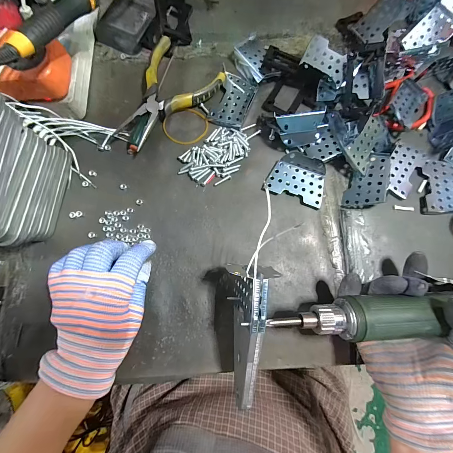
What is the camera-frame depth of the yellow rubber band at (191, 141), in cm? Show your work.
Edge pixels: (161, 127), (209, 127)
Physical size across the line of sight: about 6.0 cm
Size in pixels = 209 - 161 = 48 px
Focal length: about 250 px
Depth = focal length * physical size / size in pixels = 250 * 6.0 / 48 = 31.2 cm
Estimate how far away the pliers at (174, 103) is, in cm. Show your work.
Edge pixels: (170, 43), (114, 136)
Physical size across the line of sight: about 13.6 cm
Size in pixels = sqrt((170 - 114)^2 + (136 - 43)^2) = 109 px
Depth = focal length * physical size / size in pixels = 250 * 13.6 / 109 = 31.2 cm
